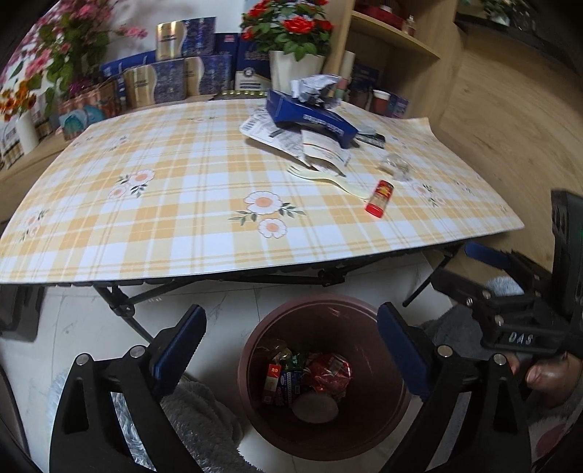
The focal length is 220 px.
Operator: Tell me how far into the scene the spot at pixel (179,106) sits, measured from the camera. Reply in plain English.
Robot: About 18.2 inches from the camera.
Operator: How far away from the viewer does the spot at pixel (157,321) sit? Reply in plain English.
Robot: 22.6 inches from the camera.
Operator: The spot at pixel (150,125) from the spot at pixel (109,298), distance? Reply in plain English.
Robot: Somewhere around 14.1 inches.
